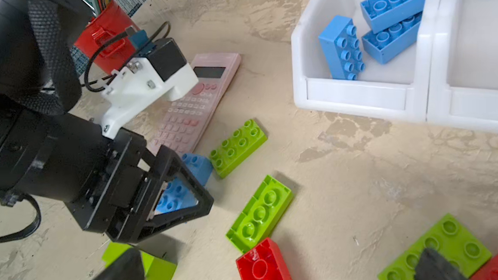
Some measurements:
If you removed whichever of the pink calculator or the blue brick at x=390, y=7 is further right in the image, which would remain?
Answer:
the pink calculator
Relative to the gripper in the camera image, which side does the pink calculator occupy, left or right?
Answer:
left
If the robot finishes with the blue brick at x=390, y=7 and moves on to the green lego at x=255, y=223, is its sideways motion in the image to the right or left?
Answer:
left
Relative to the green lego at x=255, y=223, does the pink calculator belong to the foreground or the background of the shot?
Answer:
the background
